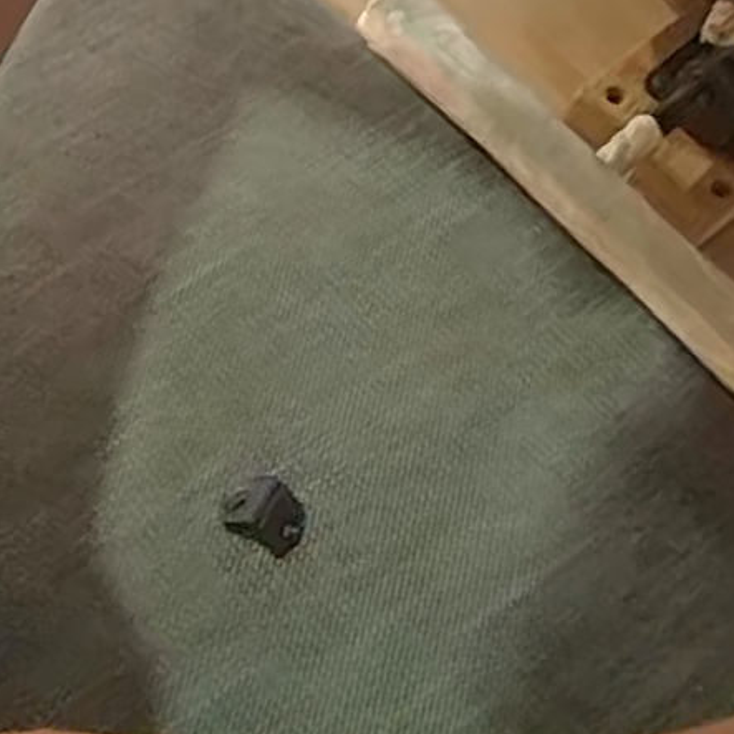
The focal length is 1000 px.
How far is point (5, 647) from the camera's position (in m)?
0.288

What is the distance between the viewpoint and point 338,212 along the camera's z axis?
13.83 inches

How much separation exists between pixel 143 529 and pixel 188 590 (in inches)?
0.94

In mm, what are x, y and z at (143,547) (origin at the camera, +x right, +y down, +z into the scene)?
(-69, 56, 305)

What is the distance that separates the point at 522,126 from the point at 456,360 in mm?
98

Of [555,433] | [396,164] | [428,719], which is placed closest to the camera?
[428,719]

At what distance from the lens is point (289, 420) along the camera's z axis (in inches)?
12.74

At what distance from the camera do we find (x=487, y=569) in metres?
0.310

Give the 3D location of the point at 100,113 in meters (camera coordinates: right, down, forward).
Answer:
(-0.098, -0.093, 0.364)

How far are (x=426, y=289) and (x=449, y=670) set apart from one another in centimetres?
12.5

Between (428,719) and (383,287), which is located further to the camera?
(383,287)

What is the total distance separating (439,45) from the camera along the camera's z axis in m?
0.380

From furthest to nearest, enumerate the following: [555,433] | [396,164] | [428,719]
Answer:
[396,164]
[555,433]
[428,719]

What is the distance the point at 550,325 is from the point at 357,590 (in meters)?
0.111

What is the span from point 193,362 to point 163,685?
103mm

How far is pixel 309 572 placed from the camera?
0.307 m

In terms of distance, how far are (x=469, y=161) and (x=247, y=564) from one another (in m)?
0.164

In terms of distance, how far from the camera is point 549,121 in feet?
1.236

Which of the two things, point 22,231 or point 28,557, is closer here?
point 28,557

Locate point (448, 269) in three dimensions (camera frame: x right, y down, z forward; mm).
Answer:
(28, -34, 344)

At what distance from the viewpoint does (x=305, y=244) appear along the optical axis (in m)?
0.347

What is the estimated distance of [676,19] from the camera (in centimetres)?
46.1
